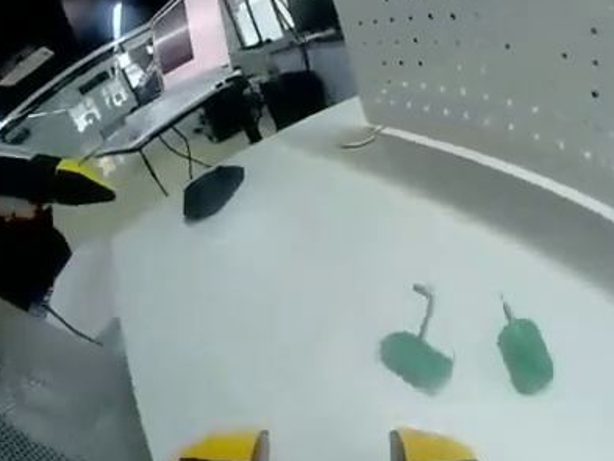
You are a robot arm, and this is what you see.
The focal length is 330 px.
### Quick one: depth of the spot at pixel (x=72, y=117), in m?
4.657 m

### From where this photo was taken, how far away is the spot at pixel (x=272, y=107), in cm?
262.9 cm

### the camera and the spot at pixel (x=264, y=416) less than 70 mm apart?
no

